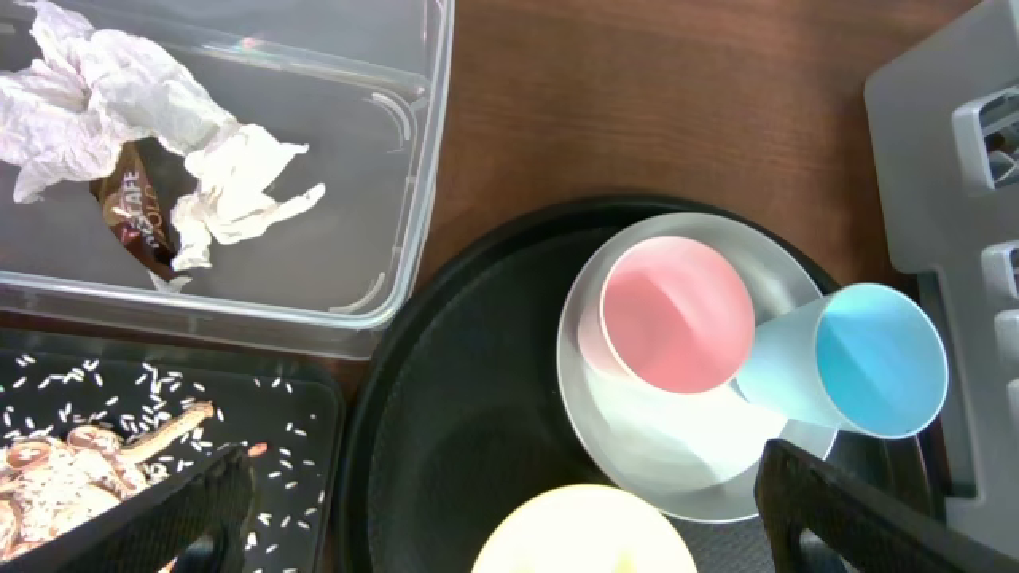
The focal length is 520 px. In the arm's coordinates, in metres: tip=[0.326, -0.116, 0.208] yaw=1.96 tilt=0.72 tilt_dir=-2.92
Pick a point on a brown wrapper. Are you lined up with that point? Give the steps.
Brown wrapper: at (137, 215)
Spot straight below the gripper: (452, 436)
Error right in the picture ≈ -0.173 m
Error up in the picture ≈ 0.111 m
Picture right, in the arm's axes = (cos(yaw), sin(yaw)) = (cos(1.96), sin(1.96)) = (-0.379, 0.925)
Picture up, in the arm's axes = (-sin(yaw), cos(yaw)) = (-0.925, -0.379)
Move = error right * picture right + error up * picture up = -0.173 * (-0.379, 0.925) + 0.111 * (-0.925, -0.379) = (-0.037, -0.202) m
Target = tip + move = (0.326, -0.116) + (-0.037, -0.202) = (0.289, -0.318) m
Distance to move = sqrt((-0.037)^2 + (-0.202)^2) = 0.205 m
Lined up (within 0.02 m)? 0.205 >= 0.02, so no
